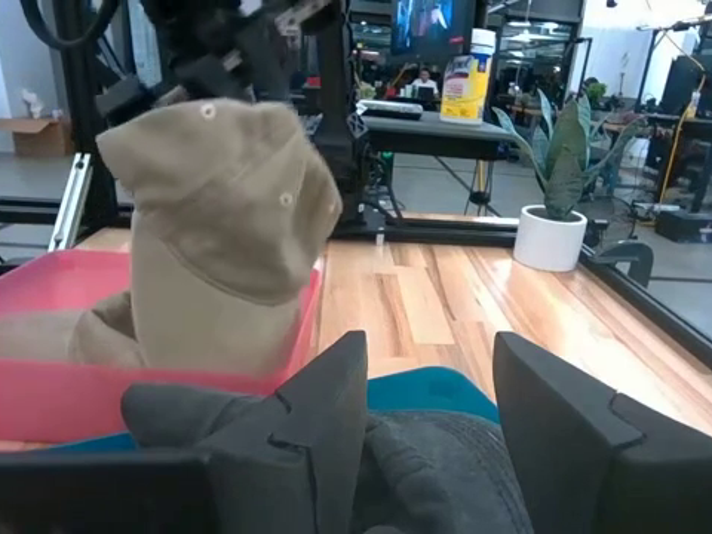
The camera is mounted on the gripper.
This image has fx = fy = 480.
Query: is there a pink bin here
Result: yes
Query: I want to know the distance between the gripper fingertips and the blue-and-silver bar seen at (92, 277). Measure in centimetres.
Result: can't see any blue-and-silver bar
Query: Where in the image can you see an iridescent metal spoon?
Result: no iridescent metal spoon in this image
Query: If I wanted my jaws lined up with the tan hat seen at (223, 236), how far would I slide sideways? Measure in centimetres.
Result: left: 10.5 cm
